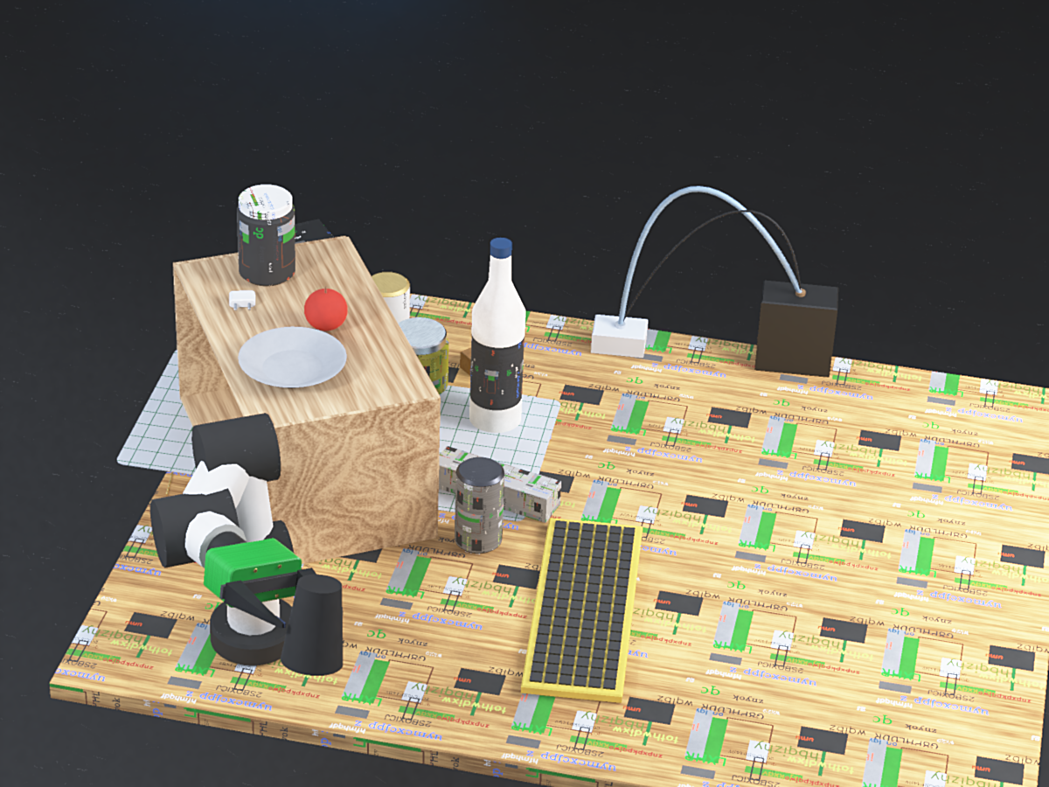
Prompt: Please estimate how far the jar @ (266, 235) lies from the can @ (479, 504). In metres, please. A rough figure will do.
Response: Looks like 0.5 m.

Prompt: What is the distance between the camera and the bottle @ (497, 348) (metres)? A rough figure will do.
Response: I'd estimate 3.8 m.

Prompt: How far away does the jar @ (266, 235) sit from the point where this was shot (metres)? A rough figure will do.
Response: Roughly 3.7 m from the viewpoint.

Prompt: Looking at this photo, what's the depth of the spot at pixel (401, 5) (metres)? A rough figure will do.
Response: 6.5 m, roughly.

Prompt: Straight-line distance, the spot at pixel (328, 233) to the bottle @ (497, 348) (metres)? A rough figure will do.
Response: ~0.3 m

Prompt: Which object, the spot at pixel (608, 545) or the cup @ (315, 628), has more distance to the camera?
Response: Probably the spot at pixel (608, 545).

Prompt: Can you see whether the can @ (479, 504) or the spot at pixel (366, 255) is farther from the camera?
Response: Farther: the spot at pixel (366, 255)

